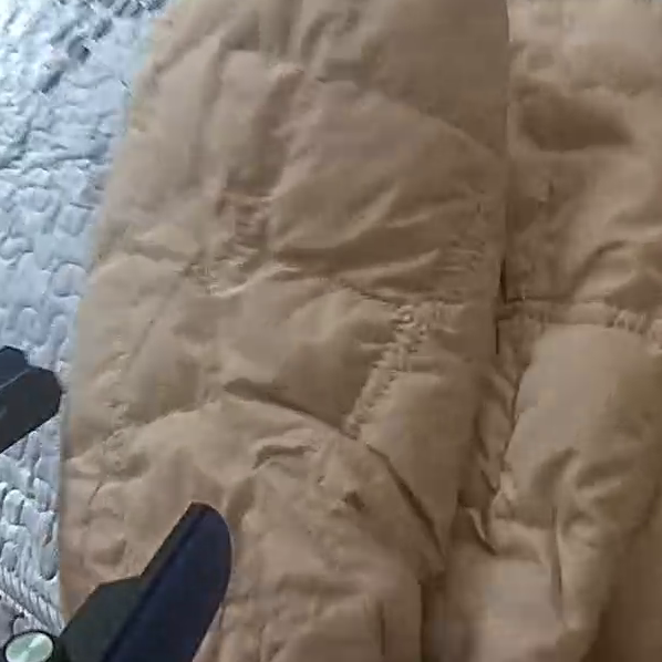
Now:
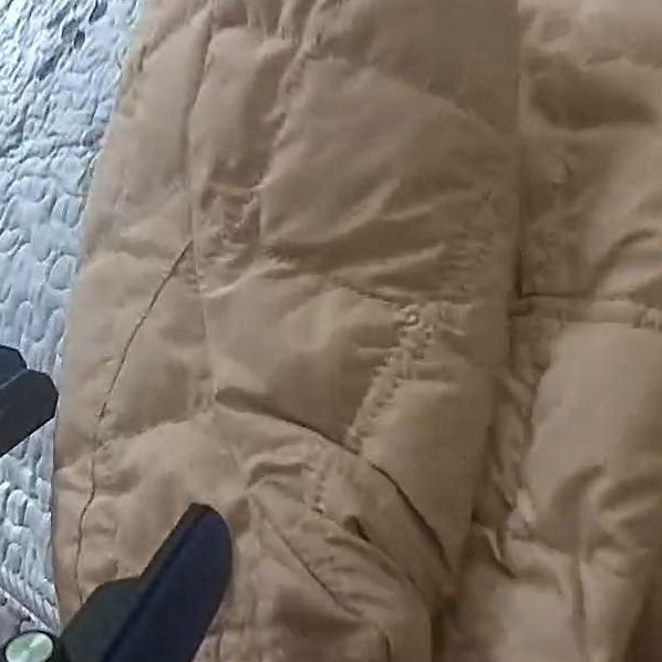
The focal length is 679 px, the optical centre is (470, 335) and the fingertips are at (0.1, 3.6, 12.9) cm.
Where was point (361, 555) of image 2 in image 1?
[358, 528]
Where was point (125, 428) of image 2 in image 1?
[136, 418]
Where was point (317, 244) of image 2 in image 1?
[323, 249]
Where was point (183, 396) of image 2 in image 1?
[192, 388]
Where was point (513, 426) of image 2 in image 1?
[497, 418]
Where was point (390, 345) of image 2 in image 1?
[387, 341]
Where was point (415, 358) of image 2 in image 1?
[410, 352]
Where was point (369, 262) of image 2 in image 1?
[372, 266]
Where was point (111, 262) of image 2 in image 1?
[125, 265]
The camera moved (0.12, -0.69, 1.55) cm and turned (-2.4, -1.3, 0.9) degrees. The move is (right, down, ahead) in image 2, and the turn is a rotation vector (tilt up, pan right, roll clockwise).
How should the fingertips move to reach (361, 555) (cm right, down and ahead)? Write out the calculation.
Same point in image 1: (358, 528)
Lens distortion: small
With the camera's turn undone = (358, 528) rotated by (2.4, 1.3, -0.9) degrees = (378, 499)
Shift in y = 499 - 555 = -56 px
Pixels from centre = 499 - 335 = 164 px
Depth = (focal length · move down - pixels from centre · move ahead) / shift = (679 · (-0.69) - 164 · 1.55) / (-56) = (-468.51 - 254.2) / (-56) = -722.71 / (-56) = 12.9 cm
Right of the camera ≈ -2.2 cm
Down from the camera ≈ 4.4 cm
Offset = (right, down, depth) - fingertips = (-2.2, 4.4, 12.9) - (0.1, 3.6, 12.9) = (-2.3, 0.8, 0.0) cm
Between the fingers? maybe
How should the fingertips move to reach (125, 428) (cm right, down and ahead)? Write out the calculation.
Same point in image 1: (136, 418)
Lens distortion: noticeable, but triangulation still works here
With the camera's turn undone = (136, 418) rotated by (2.4, 1.3, -0.9) degrees = (157, 394)
Shift in y = 394 - 428 = -34 px
Pixels from centre = 394 - 335 = 59 px
Depth = (focal length · move down - pixels from centre · move ahead) / shift = (679 · (-0.69) - 59 · 1.55) / (-34) = (-468.51 - 91.45) / (-34) = -559.96 / (-34) = 16.5 cm
Right of the camera ≈ -9.3 cm
Down from the camera ≈ 2.5 cm
Offset = (right, down, depth) - fingertips = (-9.3, 2.5, 16.5) - (0.1, 3.6, 12.9) = (-9.4, -1.1, 3.6) cm
Between the fingers? no
